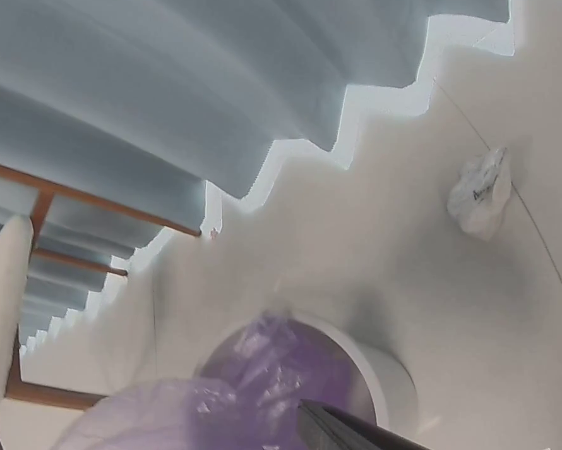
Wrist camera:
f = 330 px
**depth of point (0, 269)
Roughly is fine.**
15 in or so.

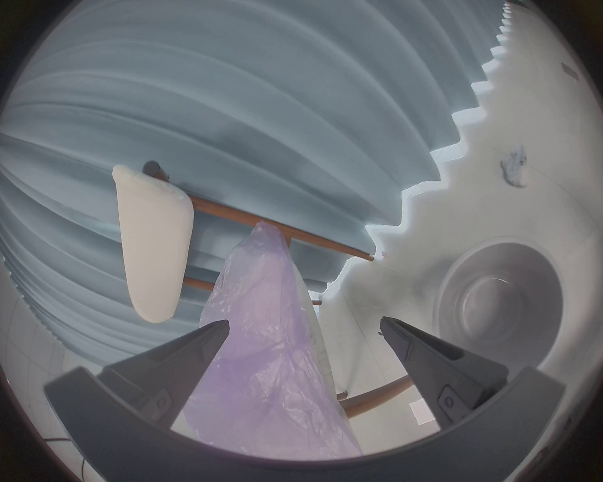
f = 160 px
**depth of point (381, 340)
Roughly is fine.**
18 in or so.

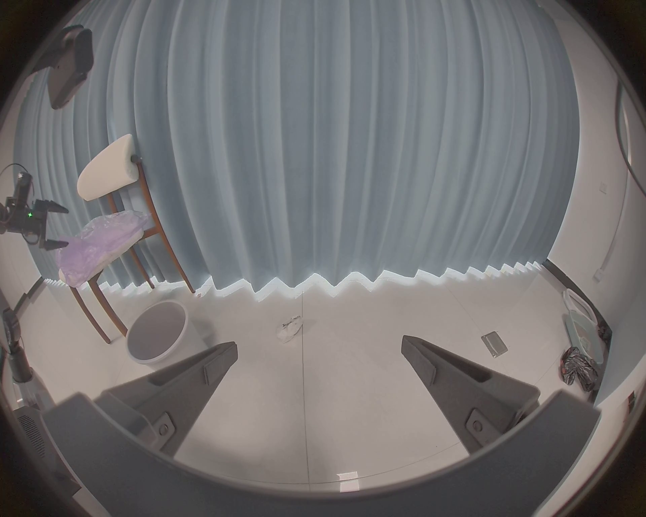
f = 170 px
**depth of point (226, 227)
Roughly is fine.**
28 in or so.

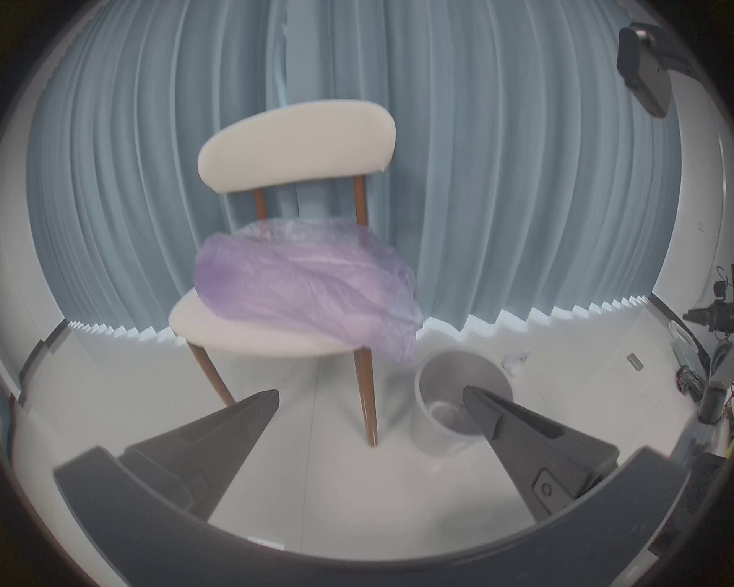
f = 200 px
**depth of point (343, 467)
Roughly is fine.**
16 in or so.

